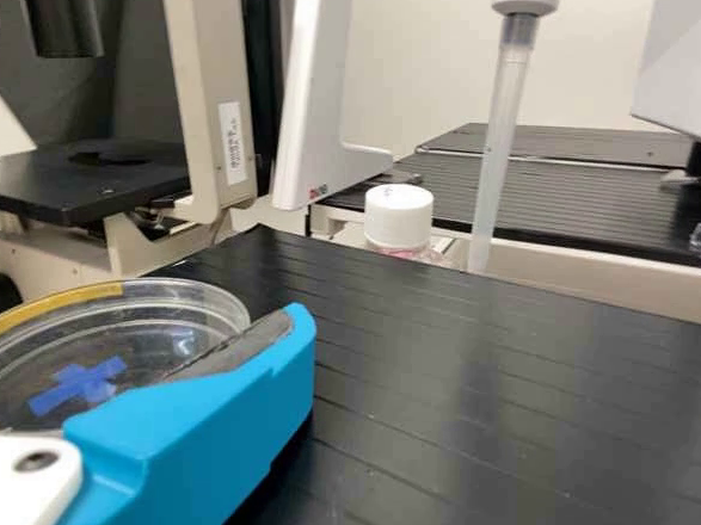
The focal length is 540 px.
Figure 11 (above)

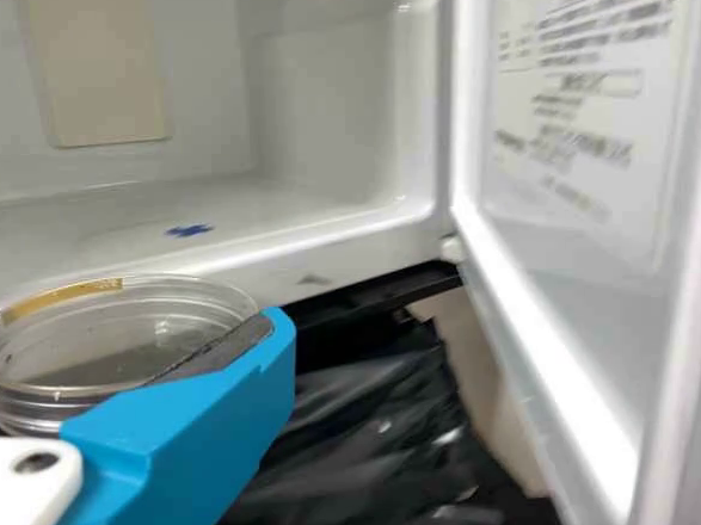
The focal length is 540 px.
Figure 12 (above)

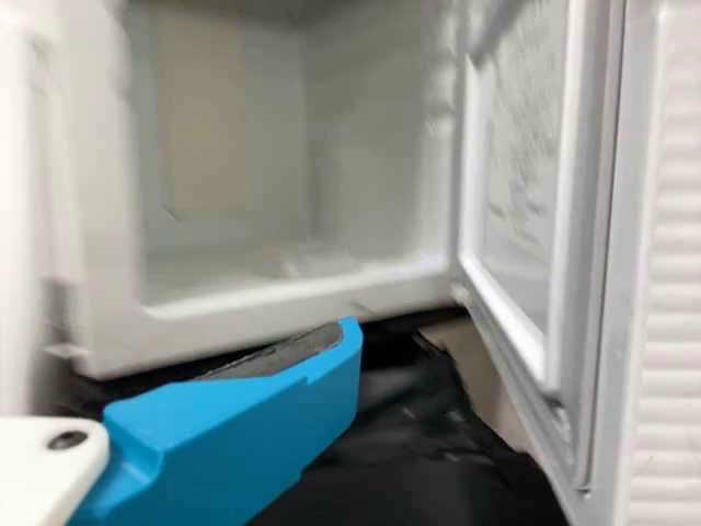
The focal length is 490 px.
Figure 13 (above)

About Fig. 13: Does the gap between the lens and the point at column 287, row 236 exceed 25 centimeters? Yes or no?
yes

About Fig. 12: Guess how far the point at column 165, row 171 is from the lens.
I'd say 46.3 centimeters.

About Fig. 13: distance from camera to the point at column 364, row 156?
About 50.8 centimeters.

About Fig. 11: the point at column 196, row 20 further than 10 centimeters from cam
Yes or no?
yes

